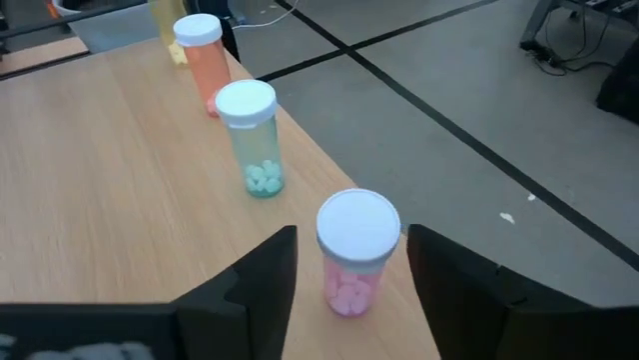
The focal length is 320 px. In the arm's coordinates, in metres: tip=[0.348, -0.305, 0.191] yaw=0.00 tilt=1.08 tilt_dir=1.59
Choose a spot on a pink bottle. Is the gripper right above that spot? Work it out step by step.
Pink bottle: at (355, 249)
Going straight down, the gripper lands at: (352, 236)
Error right in the picture ≈ 0.000 m
Error up in the picture ≈ -0.010 m
Picture right, in the arm's axes = (cos(yaw), sin(yaw)) = (cos(0.00), sin(0.00)) = (1.000, 0.000)
Picture up, in the arm's axes = (-sin(yaw), cos(yaw)) = (0.000, 1.000)
Move = error right × picture right + error up × picture up = 0.000 × (1.000, 0.000) + (-0.010) × (0.000, 1.000) = (0.000, -0.010) m
Goal = tip + move = (0.348, -0.305) + (0.000, -0.010) = (0.348, -0.315) m
Length of the move = √(0.000² + (-0.010)²) = 0.010 m
Lined up (within 0.02 m)? 0.010 < 0.02, so yes
